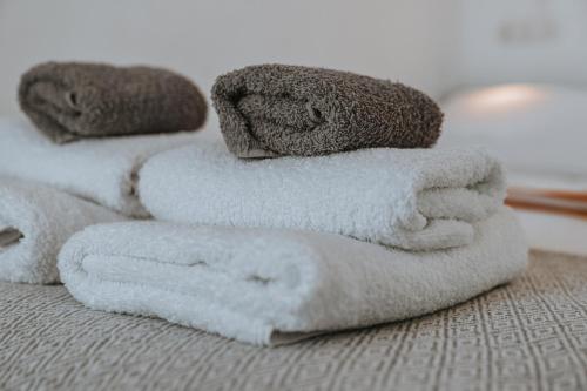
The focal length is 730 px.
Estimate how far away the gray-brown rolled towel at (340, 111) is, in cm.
67.3
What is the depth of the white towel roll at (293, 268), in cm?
56.8
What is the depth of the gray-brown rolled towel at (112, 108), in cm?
92.6
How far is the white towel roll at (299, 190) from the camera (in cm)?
64.3
